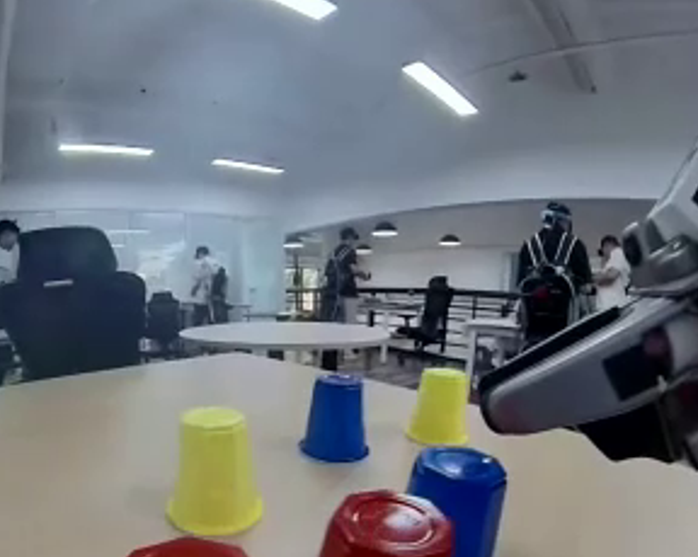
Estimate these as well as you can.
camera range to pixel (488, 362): 476 cm.
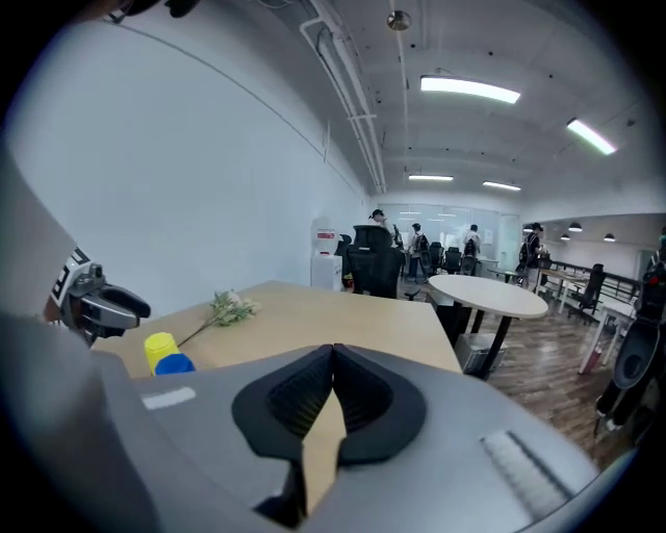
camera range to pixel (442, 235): 437 cm.
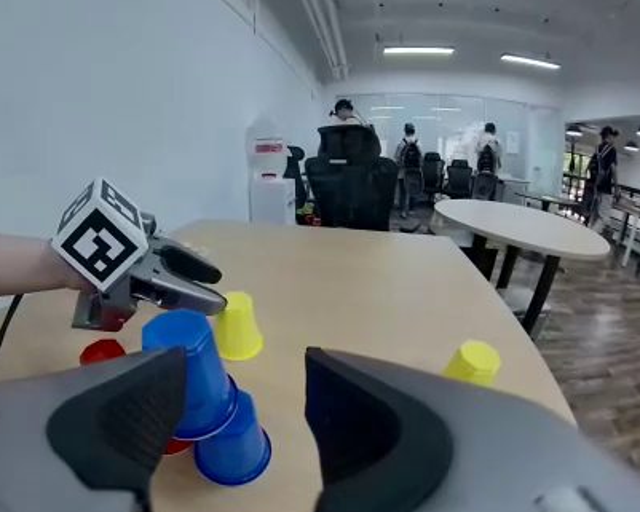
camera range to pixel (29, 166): 31 cm.
